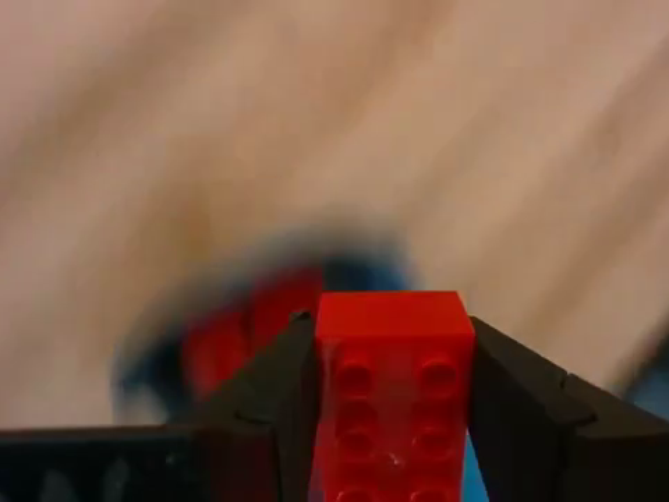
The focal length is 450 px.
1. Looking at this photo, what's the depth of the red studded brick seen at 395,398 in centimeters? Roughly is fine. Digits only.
9
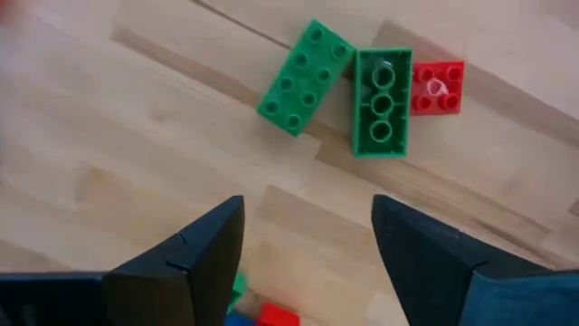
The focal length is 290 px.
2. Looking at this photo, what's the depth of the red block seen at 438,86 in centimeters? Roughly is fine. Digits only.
17
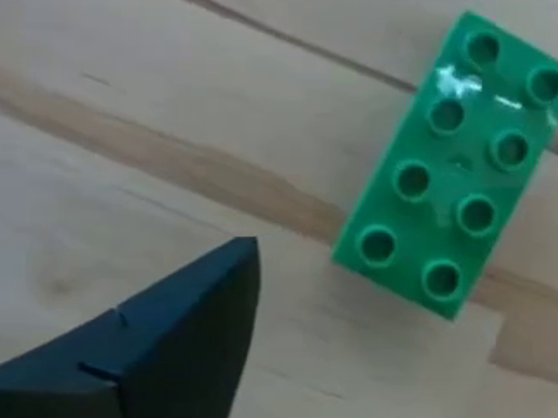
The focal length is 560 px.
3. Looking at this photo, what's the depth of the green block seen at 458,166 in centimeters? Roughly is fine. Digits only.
12
